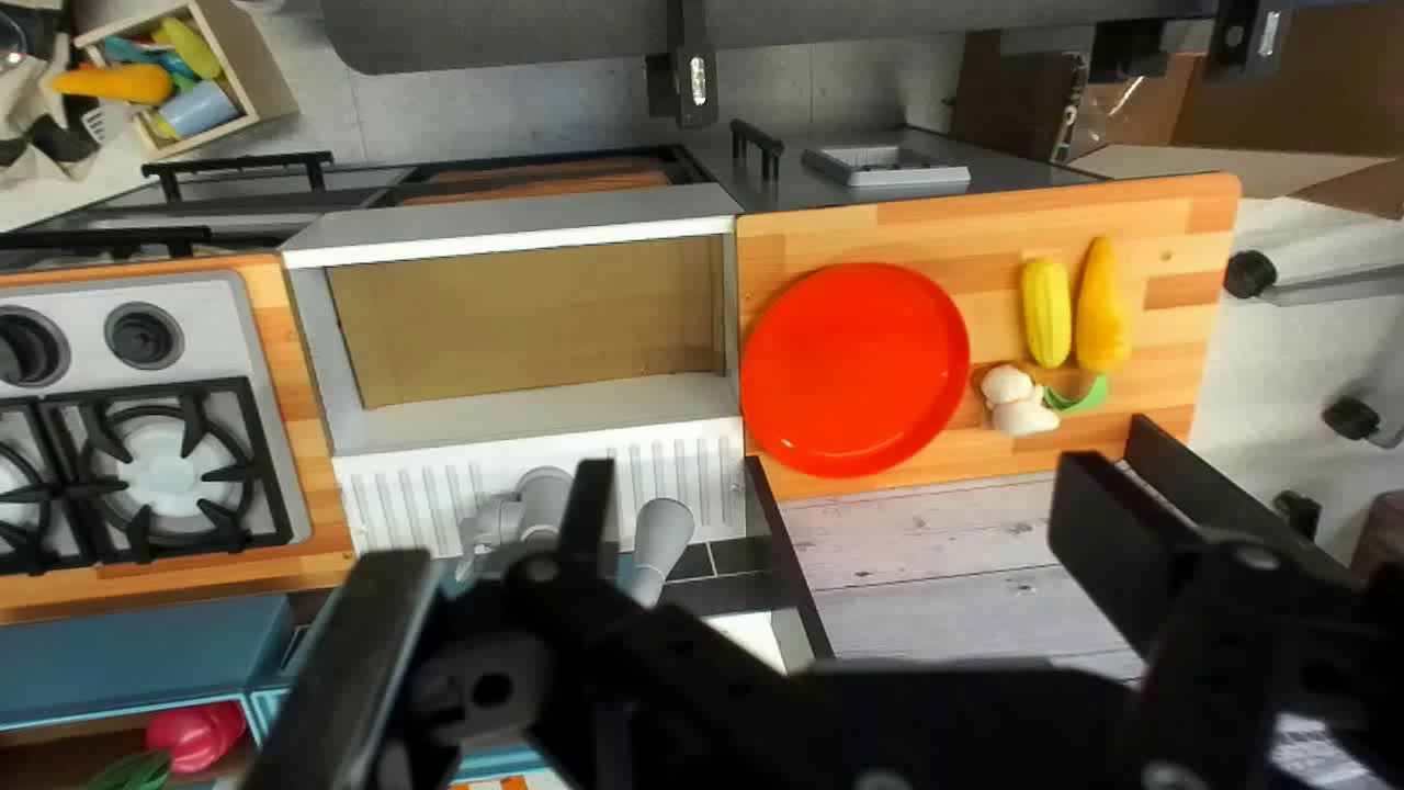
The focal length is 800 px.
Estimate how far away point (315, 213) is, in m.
0.776
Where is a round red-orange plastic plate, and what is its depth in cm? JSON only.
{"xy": [856, 363], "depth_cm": 64.4}
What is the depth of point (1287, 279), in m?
1.230
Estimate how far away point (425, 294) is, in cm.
67.9
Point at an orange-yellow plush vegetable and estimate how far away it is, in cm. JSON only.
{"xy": [1104, 343], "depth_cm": 64.0}
